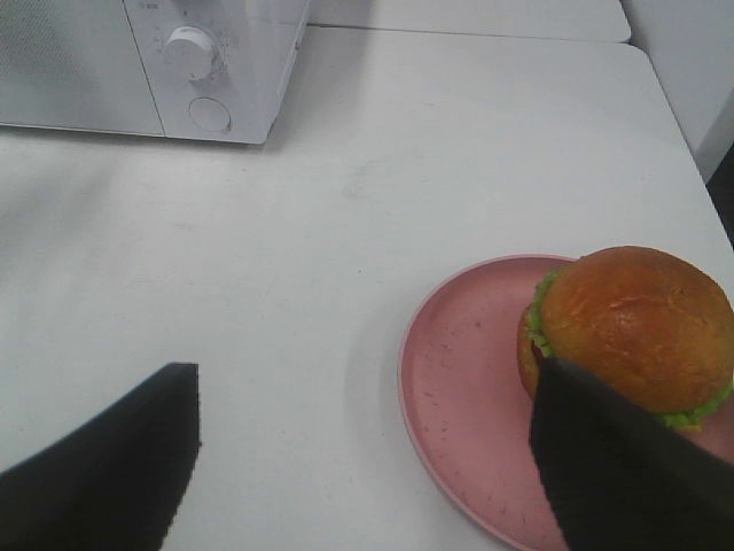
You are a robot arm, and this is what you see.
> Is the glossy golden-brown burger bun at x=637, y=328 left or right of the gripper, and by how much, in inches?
6 inches right
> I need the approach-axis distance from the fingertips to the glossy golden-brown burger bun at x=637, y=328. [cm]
16 centimetres
